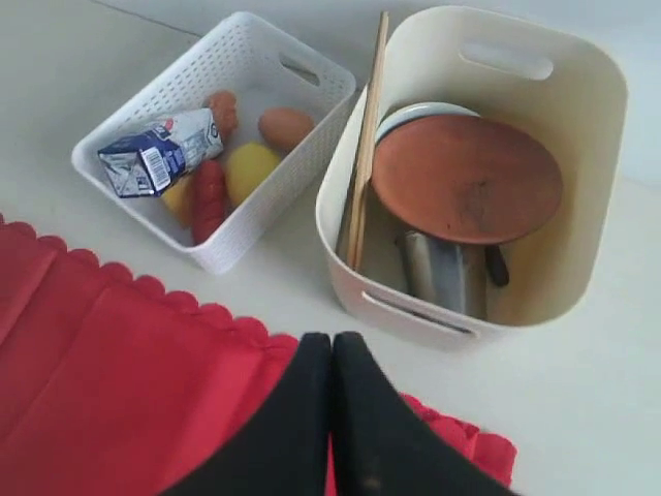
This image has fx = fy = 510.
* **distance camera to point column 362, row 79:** 53.2 cm.
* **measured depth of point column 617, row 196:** 49.1 cm.
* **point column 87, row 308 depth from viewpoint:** 45.6 cm.
